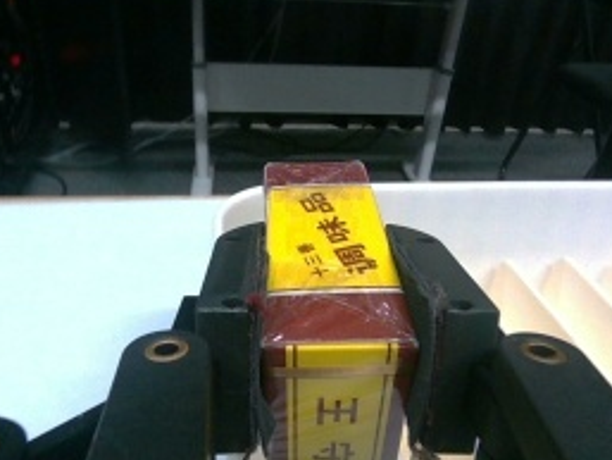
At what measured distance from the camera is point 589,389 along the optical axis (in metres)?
0.06

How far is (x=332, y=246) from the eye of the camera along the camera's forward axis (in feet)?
0.27

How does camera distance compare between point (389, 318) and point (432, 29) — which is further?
point (432, 29)

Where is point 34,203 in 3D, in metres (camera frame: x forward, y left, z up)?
(0.345, 0.187, 0.018)

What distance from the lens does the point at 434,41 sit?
6.086 ft

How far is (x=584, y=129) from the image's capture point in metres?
2.39

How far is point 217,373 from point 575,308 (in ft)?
0.56

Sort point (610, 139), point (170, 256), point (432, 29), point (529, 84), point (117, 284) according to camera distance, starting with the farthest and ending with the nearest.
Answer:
1. point (529, 84)
2. point (432, 29)
3. point (610, 139)
4. point (170, 256)
5. point (117, 284)

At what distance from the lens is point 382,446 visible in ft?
0.25

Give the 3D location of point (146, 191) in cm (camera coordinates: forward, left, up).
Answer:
(167.8, 52.6, 12.4)

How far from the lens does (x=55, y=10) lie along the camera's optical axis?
5.745 feet

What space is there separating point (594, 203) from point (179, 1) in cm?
168.6

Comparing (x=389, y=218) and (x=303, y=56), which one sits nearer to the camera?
(x=389, y=218)

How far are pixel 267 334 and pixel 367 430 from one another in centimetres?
2.2

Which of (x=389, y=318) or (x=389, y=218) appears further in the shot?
(x=389, y=218)

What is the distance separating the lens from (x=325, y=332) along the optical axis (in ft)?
0.22

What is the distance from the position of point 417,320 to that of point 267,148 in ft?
6.45

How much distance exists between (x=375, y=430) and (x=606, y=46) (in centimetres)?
229.8

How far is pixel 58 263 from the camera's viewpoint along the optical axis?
29.0 cm

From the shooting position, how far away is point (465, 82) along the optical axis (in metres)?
2.22

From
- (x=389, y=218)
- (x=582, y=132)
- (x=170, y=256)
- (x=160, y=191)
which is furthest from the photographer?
(x=582, y=132)

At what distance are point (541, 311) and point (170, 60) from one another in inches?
69.14

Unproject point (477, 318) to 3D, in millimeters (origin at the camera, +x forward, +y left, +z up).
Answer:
(70, -23, -12)
